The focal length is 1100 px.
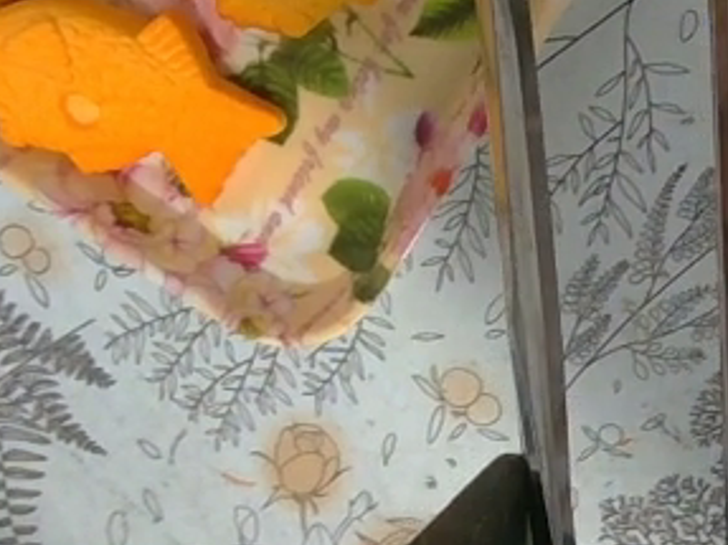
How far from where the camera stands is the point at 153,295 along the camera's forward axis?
0.907 feet

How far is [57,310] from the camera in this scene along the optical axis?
285mm

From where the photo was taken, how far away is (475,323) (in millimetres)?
252

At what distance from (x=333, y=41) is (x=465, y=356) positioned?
74mm

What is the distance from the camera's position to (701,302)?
0.234 metres

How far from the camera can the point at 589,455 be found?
0.825 feet

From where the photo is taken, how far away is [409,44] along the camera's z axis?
238mm

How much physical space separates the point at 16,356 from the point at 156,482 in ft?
0.146

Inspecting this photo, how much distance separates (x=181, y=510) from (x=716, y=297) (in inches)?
5.67

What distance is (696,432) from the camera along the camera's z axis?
242 millimetres

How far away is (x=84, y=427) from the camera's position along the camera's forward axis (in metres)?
0.292

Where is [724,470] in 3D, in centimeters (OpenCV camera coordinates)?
(8.2, 4.6, 24.2)

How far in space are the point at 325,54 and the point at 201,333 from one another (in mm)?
74

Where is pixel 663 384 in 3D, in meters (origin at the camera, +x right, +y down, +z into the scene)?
(0.067, 0.025, 0.242)

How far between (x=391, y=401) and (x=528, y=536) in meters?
0.132

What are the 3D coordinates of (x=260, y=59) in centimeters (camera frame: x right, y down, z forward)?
(-2.0, -4.5, 24.9)

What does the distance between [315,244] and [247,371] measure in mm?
38

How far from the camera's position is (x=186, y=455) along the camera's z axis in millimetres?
285
